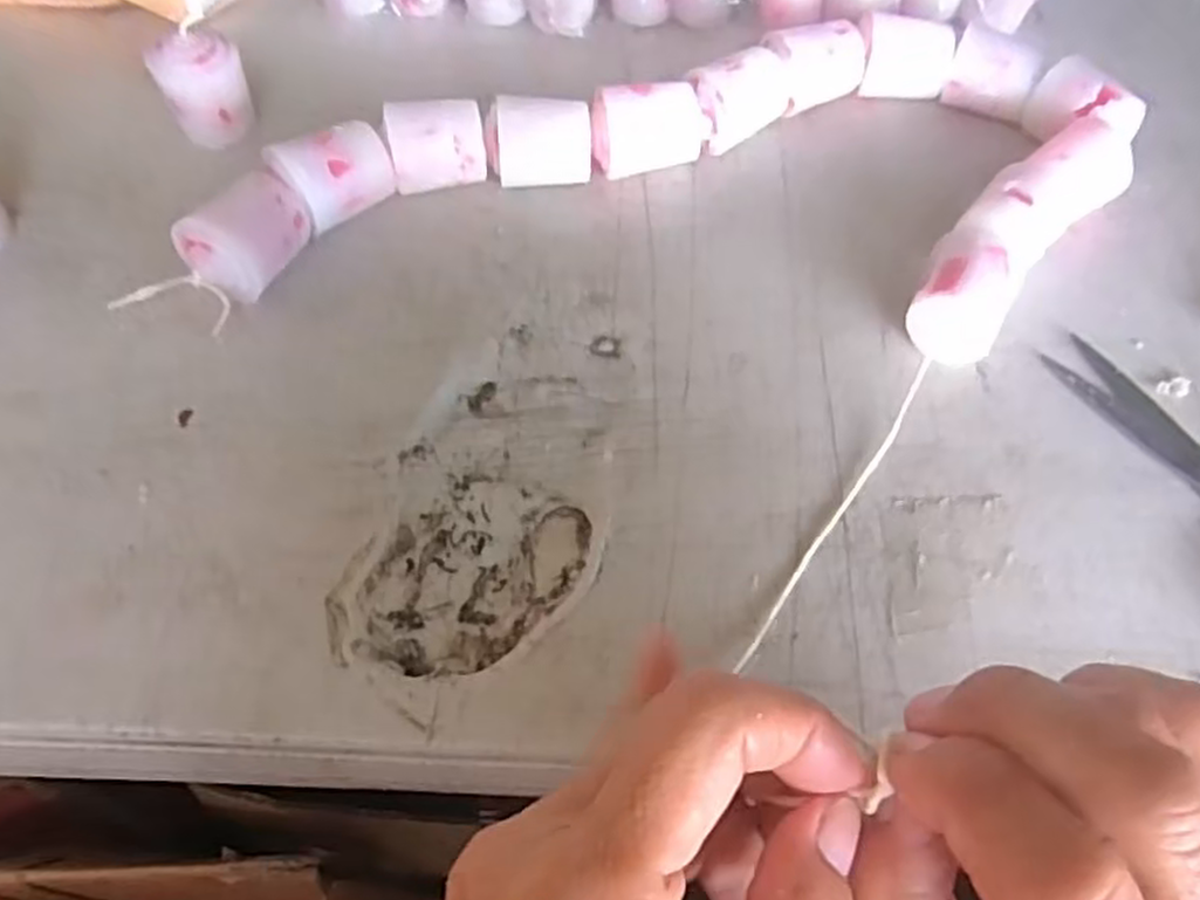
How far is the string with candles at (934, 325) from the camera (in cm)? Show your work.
Edges: (1090, 65), (733, 669)
Physical span ≈ 30.6 cm
Span in the image = √((1090 − 733)² + (669 − 65)²) = 702 px
Focal length ≈ 870 px
Depth = focal length × physical span ÷ span in the image = 870 × 30.6 ÷ 702 = 37.9 cm
